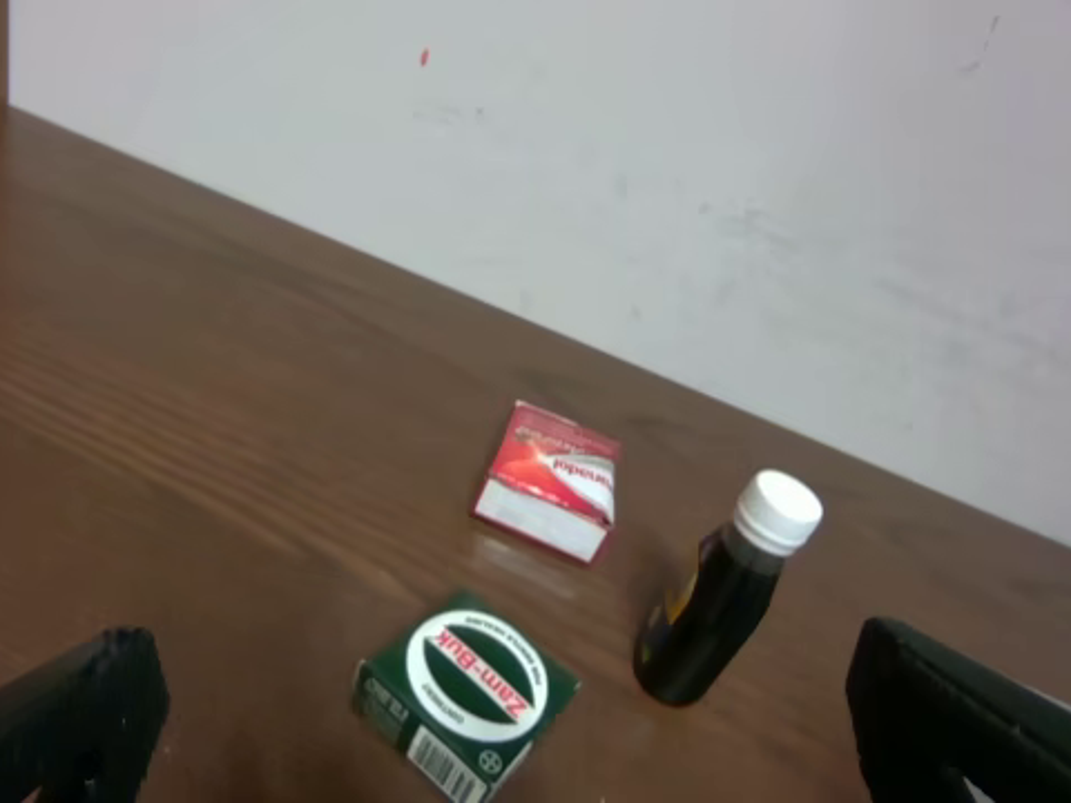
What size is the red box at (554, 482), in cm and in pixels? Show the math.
Real size ≈ 6.4 cm
Edges: (496, 458), (611, 505)
Size in pixels = sqrt((611 - 496)^2 + (505 - 458)^2) = 124 px
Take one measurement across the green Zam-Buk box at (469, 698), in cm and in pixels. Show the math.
Real size ≈ 5.9 cm
Edges: (403, 638), (527, 751)
Size in pixels = sqrt((527 - 403)^2 + (751 - 638)^2) = 168 px
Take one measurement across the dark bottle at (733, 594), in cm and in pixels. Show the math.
Real size ≈ 3.2 cm
Edges: (696, 567), (761, 614)
Size in pixels = sqrt((761 - 696)^2 + (614 - 567)^2) = 80 px
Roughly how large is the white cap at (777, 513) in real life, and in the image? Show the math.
Real size ≈ 2.9 cm
Edges: (746, 491), (809, 536)
Size in pixels = sqrt((809 - 746)^2 + (536 - 491)^2) = 77 px
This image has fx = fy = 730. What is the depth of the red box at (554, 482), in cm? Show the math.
Depth = focal length * real size / size in pixels = 730 * 6.4 / 124 = 37.7 cm
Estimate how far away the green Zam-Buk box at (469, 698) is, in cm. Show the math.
Depth = focal length * real size / size in pixels = 730 * 5.9 / 168 = 25.6 cm
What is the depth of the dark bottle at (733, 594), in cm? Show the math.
Depth = focal length * real size / size in pixels = 730 * 3.2 / 80 = 29.2 cm
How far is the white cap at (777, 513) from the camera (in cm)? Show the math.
Depth = focal length * real size / size in pixels = 730 * 2.9 / 77 = 27.5 cm
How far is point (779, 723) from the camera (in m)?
0.34
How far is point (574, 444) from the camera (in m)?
0.41
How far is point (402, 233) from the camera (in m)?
0.60
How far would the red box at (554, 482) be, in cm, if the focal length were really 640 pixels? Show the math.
Depth = focal length * real size / size in pixels = 640 * 6.4 / 124 = 33.0 cm
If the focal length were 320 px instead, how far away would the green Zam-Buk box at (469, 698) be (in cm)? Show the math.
Depth = focal length * real size / size in pixels = 320 * 5.9 / 168 = 11.2 cm
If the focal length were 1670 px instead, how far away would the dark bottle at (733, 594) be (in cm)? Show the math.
Depth = focal length * real size / size in pixels = 1670 * 3.2 / 80 = 66.8 cm
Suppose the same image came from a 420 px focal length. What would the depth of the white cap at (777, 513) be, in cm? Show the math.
Depth = focal length * real size / size in pixels = 420 * 2.9 / 77 = 15.8 cm
